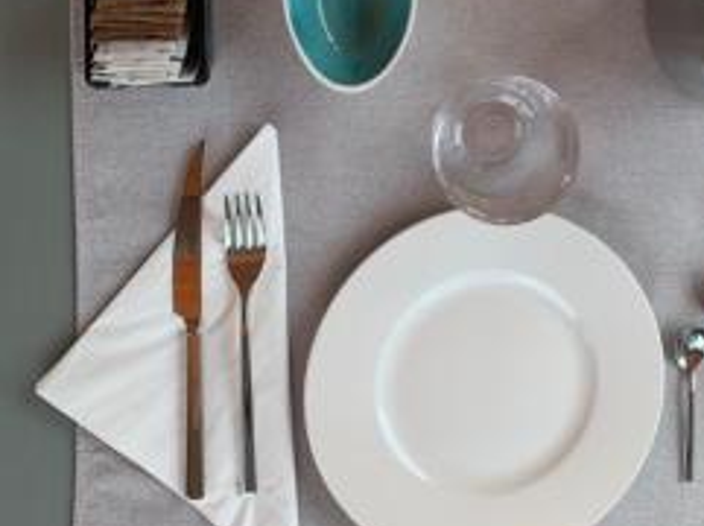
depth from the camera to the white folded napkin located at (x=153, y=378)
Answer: 1.27 meters
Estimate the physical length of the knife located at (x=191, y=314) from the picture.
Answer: 0.22 meters
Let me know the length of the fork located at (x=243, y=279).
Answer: 0.19 meters
